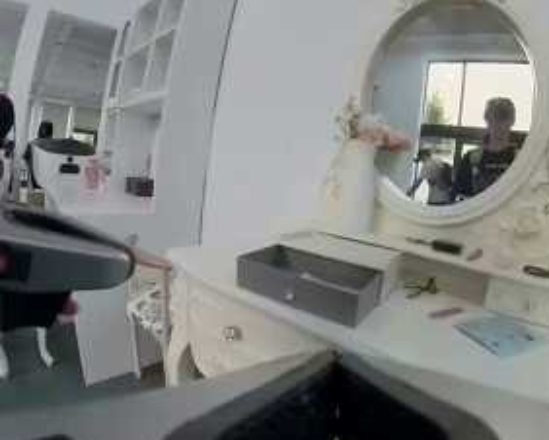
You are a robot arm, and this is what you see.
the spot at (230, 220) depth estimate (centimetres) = 127.4
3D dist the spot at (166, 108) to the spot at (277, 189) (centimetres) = 59.3
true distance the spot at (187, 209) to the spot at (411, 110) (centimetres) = 103.3
